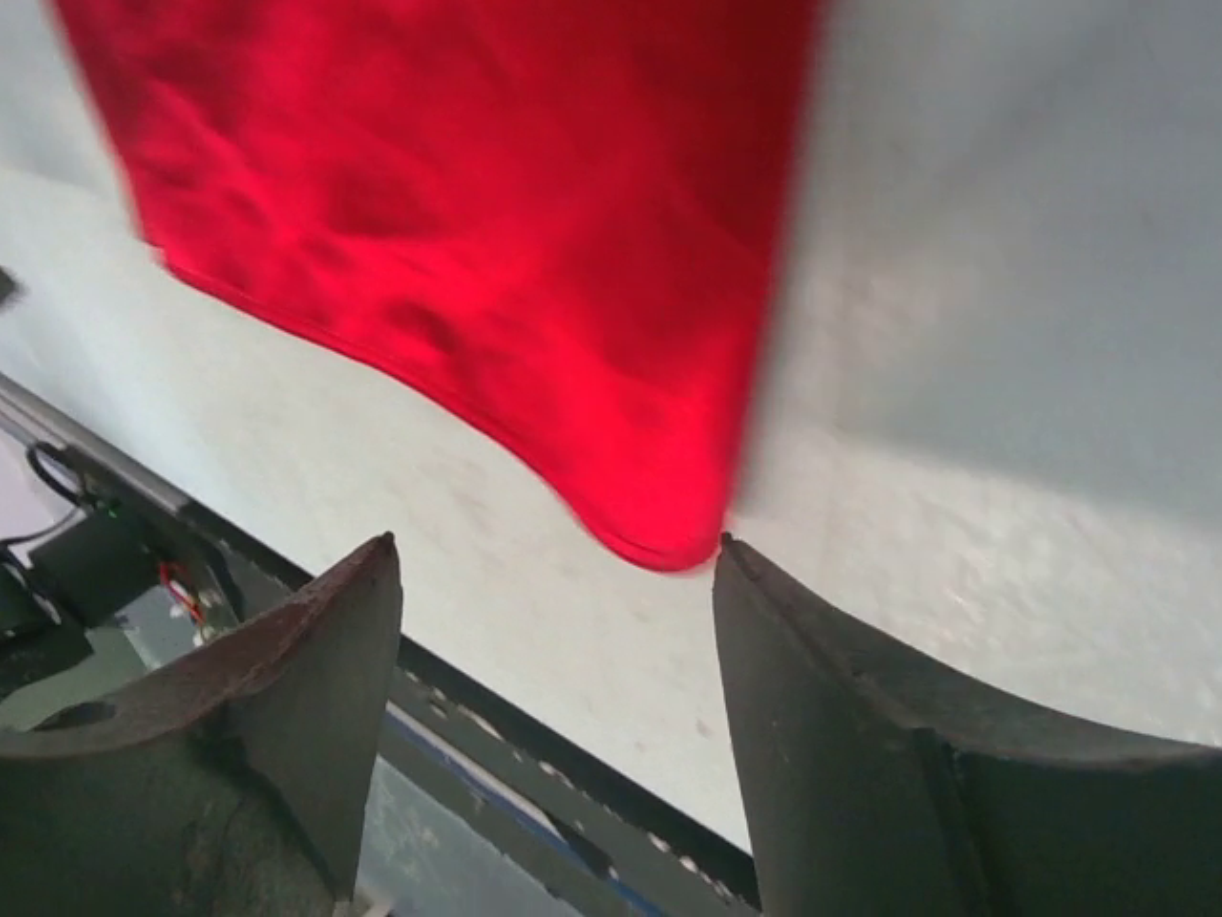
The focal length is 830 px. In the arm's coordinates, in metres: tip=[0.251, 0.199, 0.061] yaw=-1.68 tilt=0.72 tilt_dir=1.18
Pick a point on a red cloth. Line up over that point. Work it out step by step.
Red cloth: at (464, 182)
Where the gripper would land: (690, 435)
Gap right in the image ~ -0.061 m
Gap up in the image ~ 0.040 m
Image right, in the arm's axes = (cos(yaw), sin(yaw)) = (cos(-1.68), sin(-1.68)) = (-0.109, -0.994)
Image up, in the arm's axes = (-sin(yaw), cos(yaw)) = (0.994, -0.109)
Move = gap right * image right + gap up * image up = -0.061 * (-0.109, -0.994) + 0.040 * (0.994, -0.109) = (0.046, 0.056) m
Target = tip + move = (0.251, 0.199) + (0.046, 0.056) = (0.297, 0.255) m
Distance to move = sqrt(0.046**2 + 0.056**2) = 0.072 m
Lined up before the move (within 0.02 m)? 0.072 >= 0.02, so no
